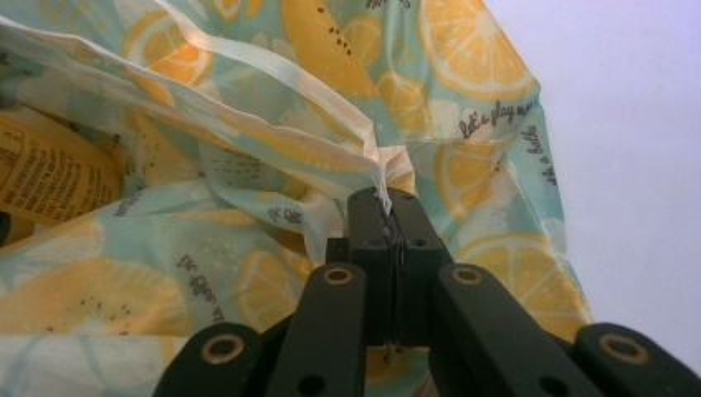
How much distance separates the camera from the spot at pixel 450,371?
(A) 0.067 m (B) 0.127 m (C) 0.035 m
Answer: A
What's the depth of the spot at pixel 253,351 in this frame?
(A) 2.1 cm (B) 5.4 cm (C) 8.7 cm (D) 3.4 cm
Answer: B
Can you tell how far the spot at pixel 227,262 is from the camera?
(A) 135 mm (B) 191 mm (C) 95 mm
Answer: C
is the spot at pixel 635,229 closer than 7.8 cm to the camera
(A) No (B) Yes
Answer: A
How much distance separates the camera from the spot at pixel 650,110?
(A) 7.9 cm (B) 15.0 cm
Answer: B
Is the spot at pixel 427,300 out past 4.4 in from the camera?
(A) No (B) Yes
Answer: A
